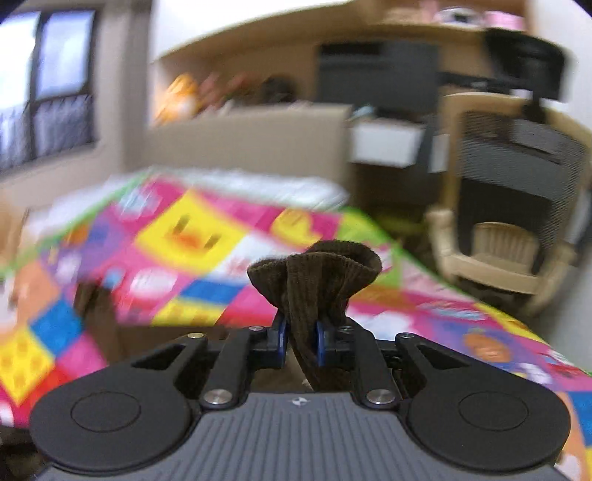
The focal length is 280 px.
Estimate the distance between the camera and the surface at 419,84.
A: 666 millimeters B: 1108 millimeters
B: 1108 millimeters
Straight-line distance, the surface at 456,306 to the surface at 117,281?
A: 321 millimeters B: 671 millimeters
B: 671 millimeters
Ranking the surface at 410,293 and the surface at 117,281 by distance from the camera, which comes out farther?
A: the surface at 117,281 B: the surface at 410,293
B: the surface at 410,293
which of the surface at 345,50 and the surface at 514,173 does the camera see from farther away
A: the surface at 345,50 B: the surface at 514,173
A: the surface at 345,50
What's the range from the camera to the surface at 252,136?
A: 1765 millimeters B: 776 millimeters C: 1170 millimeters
C: 1170 millimeters
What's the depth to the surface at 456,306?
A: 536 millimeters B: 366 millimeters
A: 536 millimeters
